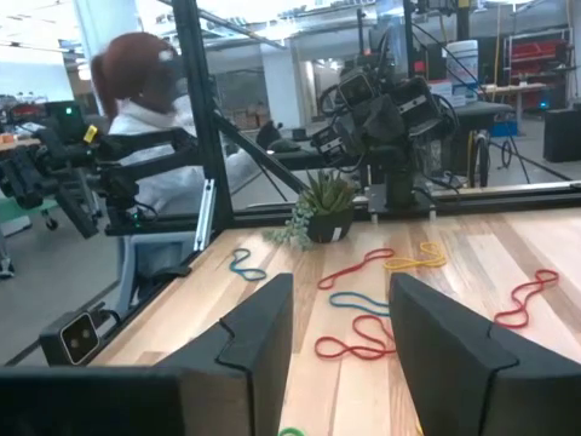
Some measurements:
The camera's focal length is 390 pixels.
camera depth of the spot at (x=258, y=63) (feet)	15.2
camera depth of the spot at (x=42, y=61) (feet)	15.2
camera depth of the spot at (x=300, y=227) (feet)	2.2
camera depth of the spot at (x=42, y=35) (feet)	14.9
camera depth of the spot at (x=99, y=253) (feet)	10.7
